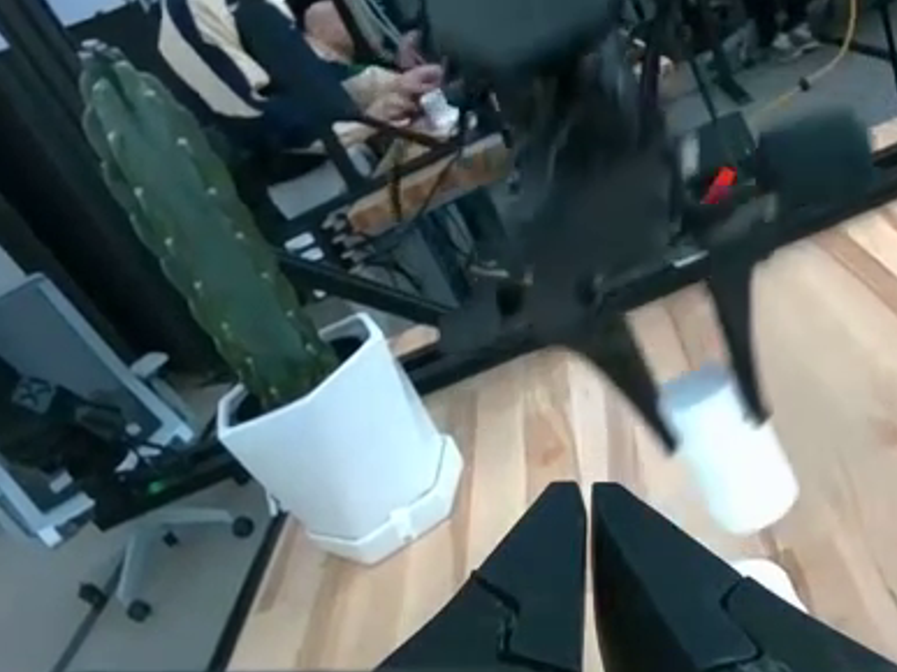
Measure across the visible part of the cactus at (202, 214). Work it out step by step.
True span ≈ 6.2 cm
Edges: (148, 248), (235, 195)
Span in pixels = √((235 − 148)² + (248 − 195)²) = 102 px
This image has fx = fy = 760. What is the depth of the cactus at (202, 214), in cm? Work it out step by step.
Distance = focal length × true span ÷ span in pixels = 760 × 6.2 ÷ 102 = 46.2 cm
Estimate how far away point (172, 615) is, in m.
2.32
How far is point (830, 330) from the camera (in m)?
0.54
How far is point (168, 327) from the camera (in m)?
3.29
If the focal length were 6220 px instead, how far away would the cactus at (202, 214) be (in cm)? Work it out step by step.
Distance = focal length × true span ÷ span in pixels = 6220 × 6.2 ÷ 102 = 378.1 cm
